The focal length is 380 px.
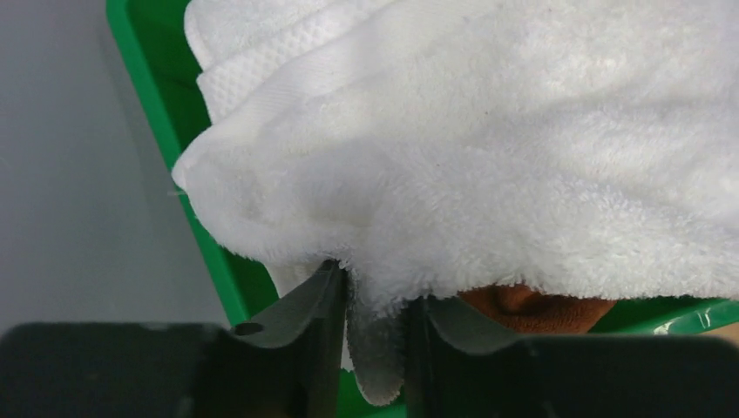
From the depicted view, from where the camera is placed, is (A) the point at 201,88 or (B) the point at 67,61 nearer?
(A) the point at 201,88

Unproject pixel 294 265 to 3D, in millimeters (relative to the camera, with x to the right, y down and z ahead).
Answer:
(-28, 18, 131)

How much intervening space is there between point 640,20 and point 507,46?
0.049 metres

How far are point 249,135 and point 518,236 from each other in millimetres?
109

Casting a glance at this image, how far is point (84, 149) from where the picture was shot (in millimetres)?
183

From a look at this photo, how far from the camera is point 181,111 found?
189 millimetres

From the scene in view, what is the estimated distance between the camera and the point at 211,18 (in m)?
0.168

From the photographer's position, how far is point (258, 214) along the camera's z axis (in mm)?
138

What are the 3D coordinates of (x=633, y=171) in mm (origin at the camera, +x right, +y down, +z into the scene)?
(86, -14, 125)

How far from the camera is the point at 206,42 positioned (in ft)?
0.560

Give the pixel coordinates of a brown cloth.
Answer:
(523, 300)

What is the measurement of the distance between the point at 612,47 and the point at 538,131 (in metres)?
0.048

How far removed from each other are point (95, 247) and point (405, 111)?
158 millimetres

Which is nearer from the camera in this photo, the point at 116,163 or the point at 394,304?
the point at 394,304

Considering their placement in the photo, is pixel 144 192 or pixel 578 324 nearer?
pixel 578 324

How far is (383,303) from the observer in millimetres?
105

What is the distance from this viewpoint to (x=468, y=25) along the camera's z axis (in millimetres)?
151

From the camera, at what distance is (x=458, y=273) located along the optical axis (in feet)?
0.334
